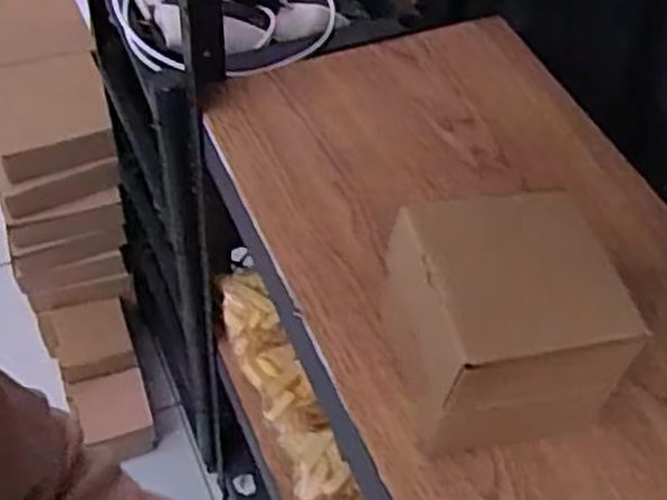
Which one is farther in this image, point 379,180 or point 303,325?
point 379,180

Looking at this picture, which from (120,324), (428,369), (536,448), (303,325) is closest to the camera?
(428,369)

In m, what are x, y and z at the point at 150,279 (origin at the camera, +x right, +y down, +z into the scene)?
(-0.277, 0.045, 1.286)

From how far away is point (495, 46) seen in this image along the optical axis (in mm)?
746

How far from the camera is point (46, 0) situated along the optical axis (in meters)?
1.219

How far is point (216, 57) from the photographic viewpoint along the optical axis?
0.687 meters

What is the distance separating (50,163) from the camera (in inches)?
44.23

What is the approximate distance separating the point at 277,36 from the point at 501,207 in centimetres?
34.0

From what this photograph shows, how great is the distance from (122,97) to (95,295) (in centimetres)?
44.6

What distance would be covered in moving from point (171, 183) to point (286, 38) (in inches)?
7.45

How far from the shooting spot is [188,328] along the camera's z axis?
1028mm

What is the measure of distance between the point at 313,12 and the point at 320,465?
0.430 m

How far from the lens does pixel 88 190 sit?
114.1cm

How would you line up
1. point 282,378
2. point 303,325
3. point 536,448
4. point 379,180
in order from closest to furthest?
point 536,448 < point 303,325 < point 379,180 < point 282,378

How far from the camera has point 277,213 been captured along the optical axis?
0.626m

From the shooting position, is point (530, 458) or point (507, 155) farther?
point (507, 155)

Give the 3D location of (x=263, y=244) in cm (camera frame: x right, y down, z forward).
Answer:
(-5.0, -0.4, 60.2)

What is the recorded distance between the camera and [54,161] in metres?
1.122

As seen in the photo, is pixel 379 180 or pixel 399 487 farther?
pixel 379 180

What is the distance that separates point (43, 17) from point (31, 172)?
0.233 meters

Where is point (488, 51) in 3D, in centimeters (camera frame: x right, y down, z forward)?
(13.6, -17.3, 74.1)

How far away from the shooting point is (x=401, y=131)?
0.687m

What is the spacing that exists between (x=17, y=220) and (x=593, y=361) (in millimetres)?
892
